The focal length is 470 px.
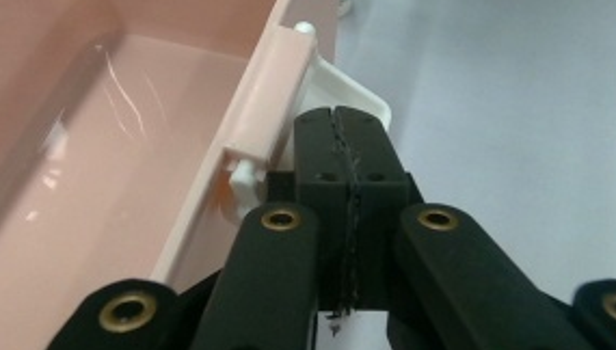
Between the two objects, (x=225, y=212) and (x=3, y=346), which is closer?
(x=225, y=212)

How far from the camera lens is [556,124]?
0.785 ft

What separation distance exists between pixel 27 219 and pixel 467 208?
0.205m

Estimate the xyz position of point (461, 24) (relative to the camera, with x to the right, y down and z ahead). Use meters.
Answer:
(0.090, -0.088, 0.271)

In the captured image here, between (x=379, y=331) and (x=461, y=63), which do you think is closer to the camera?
(x=379, y=331)

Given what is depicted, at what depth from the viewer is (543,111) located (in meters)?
0.243

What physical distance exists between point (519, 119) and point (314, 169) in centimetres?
19.2

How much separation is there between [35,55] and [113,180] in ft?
0.261

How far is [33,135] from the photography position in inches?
9.31

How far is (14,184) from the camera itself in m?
0.224

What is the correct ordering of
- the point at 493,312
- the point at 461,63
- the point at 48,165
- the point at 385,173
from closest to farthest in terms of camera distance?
1. the point at 493,312
2. the point at 385,173
3. the point at 48,165
4. the point at 461,63

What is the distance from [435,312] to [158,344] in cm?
3.6

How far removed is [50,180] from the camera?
0.741 ft

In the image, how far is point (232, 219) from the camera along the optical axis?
3.42 inches

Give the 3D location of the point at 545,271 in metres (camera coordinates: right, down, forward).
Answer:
(0.103, 0.042, 0.205)

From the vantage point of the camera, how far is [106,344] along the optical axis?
5.6 centimetres

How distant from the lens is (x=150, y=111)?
24.4cm

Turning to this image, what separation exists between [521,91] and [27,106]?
260 mm

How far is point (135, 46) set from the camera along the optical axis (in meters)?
0.264

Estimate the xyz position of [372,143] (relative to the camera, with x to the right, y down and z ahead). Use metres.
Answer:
(0.013, -0.006, 0.094)

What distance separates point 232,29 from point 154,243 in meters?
0.115

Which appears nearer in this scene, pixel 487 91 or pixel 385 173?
pixel 385 173

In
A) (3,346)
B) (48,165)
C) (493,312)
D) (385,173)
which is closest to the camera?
(493,312)
